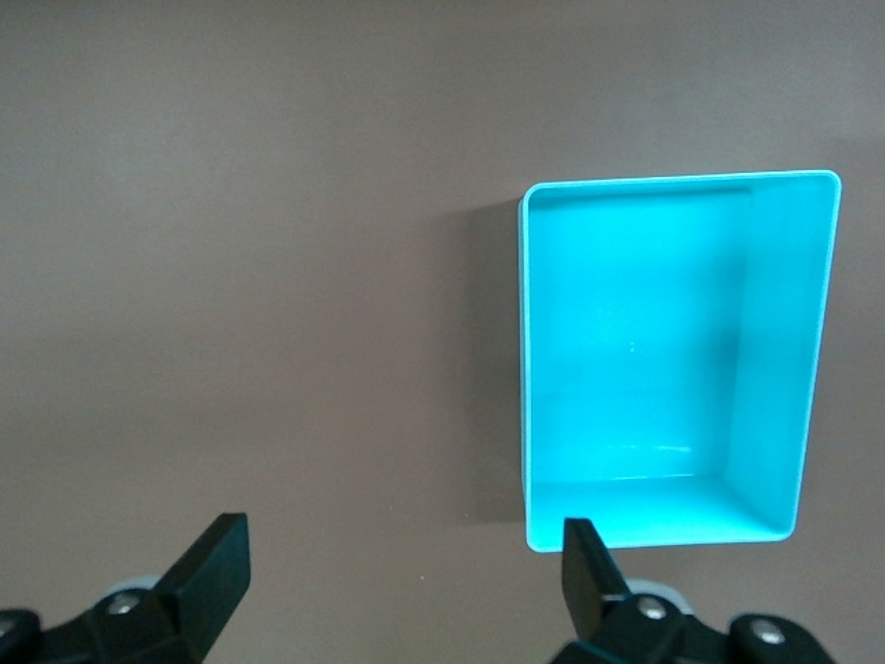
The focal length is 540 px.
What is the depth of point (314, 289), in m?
0.522
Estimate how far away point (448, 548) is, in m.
0.593
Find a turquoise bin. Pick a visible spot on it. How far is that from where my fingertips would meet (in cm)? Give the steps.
Where the fingertips would meet: at (410, 529), depth: about 16.4 cm
Turquoise bin: at (812, 346), depth: about 43.2 cm
Ahead = object depth - fingertip depth = 43.2 - 16.4 = 26.8 cm
Right of the fingertips: about 31.0 cm
Down from the fingertips: about -5.0 cm
Straight-line distance = sqrt(ahead^2 + right^2 + down^2) = sqrt(26.8^2 + 31.0^2 + (-5.0)^2) = 41.3 cm
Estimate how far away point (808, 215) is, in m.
0.430
